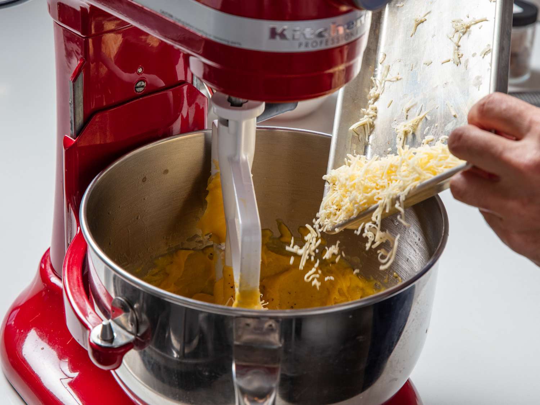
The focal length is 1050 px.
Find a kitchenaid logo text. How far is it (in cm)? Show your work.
Pixel: (319, 34)
Endpoints: (268, 37), (361, 31)
Apparent span = √((361 - 268)² + (37 - 31)²) = 93 px
Physical span ≈ 5.0 cm
Depth = focal length × physical span / apparent span = 1050 × 5.0 / 93 = 56.5 cm
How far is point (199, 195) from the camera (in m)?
0.813
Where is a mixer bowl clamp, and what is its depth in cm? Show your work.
Pixel: (89, 320)
Endpoints: (67, 248), (119, 365)
Apparent span = √((119 - 67)² + (365 - 248)²) = 128 px
Physical span ≈ 7.8 cm
Depth = focal length × physical span / apparent span = 1050 × 7.8 / 128 = 64.0 cm
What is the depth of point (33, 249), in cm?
89.9
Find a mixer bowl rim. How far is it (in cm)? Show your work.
Pixel: (230, 309)
Endpoints: (79, 223), (414, 282)
Apparent span = √((414 - 79)² + (282 - 223)²) = 340 px
Physical span ≈ 19.6 cm
Depth = focal length × physical span / apparent span = 1050 × 19.6 / 340 = 60.5 cm
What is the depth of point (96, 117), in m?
0.718
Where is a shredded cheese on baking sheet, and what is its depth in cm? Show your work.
Pixel: (381, 188)
Endpoints: (327, 252), (445, 138)
Apparent span = √((445 - 327)² + (252 - 138)²) = 164 px
Physical span ≈ 10.9 cm
Depth = focal length × physical span / apparent span = 1050 × 10.9 / 164 = 69.8 cm
